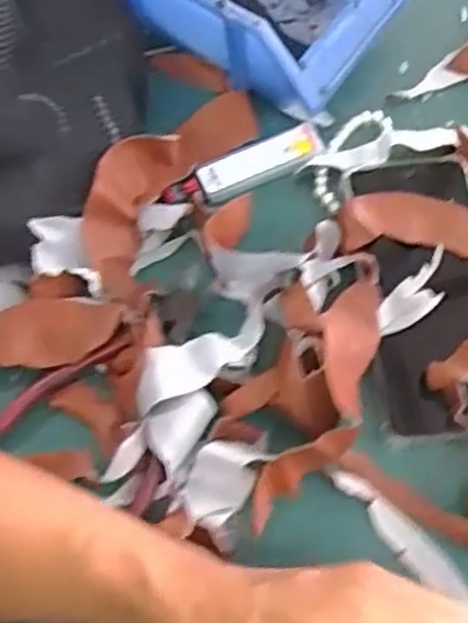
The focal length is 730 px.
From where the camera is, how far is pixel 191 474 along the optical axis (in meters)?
0.387

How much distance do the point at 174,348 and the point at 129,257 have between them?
6.6 cm

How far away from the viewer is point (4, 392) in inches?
16.56

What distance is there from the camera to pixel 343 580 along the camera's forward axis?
309 millimetres

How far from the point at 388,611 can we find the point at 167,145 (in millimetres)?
267

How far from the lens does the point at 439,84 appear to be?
1.568 ft

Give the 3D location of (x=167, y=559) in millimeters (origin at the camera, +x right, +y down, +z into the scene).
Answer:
(-29, 109, 337)

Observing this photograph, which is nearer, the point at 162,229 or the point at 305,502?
the point at 305,502

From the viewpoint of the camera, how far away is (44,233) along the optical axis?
426 millimetres

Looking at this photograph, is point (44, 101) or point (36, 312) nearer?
point (36, 312)

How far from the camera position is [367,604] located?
0.983 ft

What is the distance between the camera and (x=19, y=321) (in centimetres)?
41.4

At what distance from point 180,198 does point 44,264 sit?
88 mm

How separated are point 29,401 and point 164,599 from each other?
14.2cm

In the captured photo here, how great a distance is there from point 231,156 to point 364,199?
9.0 centimetres

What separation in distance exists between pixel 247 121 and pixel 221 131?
0.019 metres

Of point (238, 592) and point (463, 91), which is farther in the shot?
point (463, 91)

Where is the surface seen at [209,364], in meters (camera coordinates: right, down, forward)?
(-0.013, 0.028, 0.406)

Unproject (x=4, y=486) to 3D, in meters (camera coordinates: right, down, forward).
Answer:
(-0.106, 0.080, 0.356)

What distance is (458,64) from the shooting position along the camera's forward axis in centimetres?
47.5

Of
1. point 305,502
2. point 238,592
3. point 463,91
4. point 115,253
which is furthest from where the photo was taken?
point 463,91

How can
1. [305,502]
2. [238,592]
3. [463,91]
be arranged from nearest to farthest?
[238,592] → [305,502] → [463,91]

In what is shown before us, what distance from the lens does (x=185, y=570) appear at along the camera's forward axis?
331 millimetres
